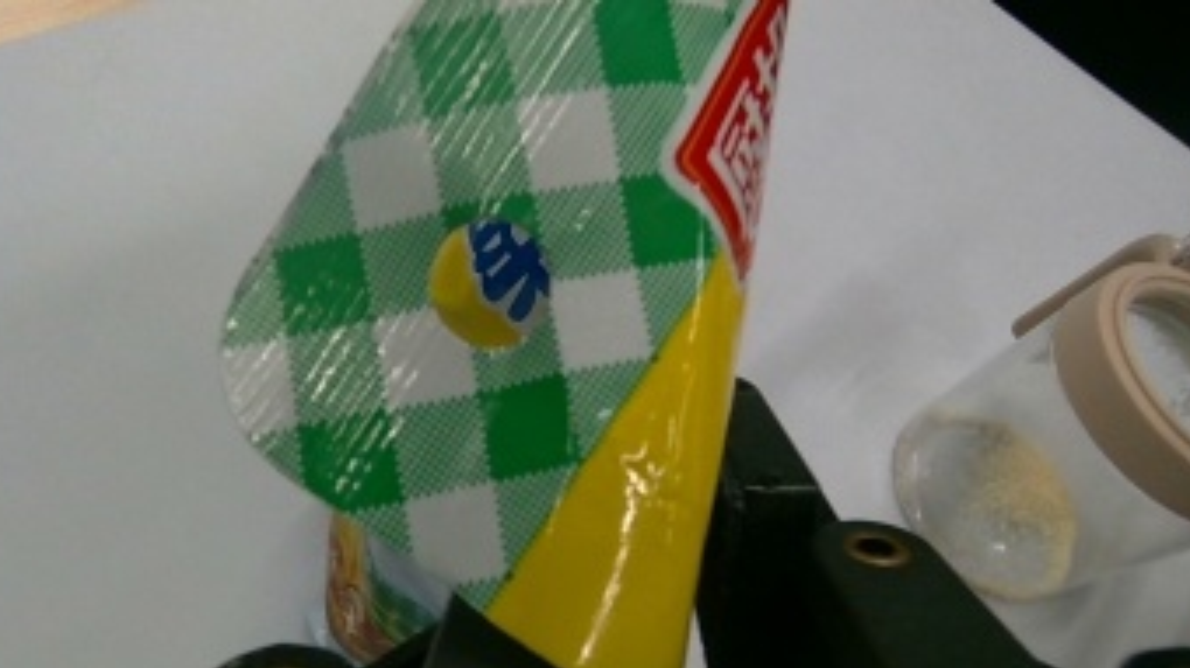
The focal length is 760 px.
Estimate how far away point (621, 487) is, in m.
0.07
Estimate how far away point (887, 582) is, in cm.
7.0
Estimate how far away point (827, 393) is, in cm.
29.0
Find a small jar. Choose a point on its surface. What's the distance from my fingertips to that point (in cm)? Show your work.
Where the fingertips would meet: at (645, 433), depth ≈ 11.2 cm
Small jar: at (1121, 445), depth ≈ 19.9 cm
Forward = object depth − fingertip depth = 19.9 − 11.2 = 8.7 cm
Right of the fingertips ≈ 13.4 cm
Down from the fingertips ≈ 0.5 cm
Straight-line distance = √(forward² + right² + down²) = √(8.7² + 13.4² + 0.5²) = 16.0 cm
